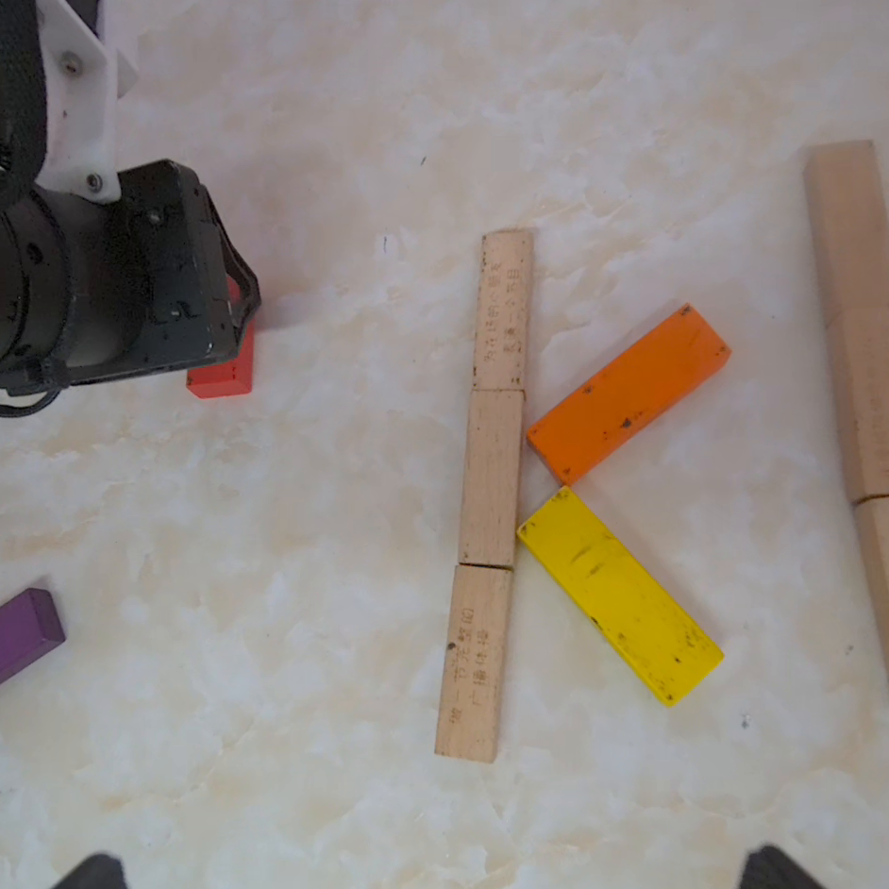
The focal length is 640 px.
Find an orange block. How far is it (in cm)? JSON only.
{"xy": [658, 371], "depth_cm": 27.9}
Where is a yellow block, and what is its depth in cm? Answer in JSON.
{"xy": [664, 646], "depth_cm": 25.5}
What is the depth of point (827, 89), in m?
0.303
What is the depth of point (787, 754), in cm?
25.2
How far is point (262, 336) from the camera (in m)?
0.340
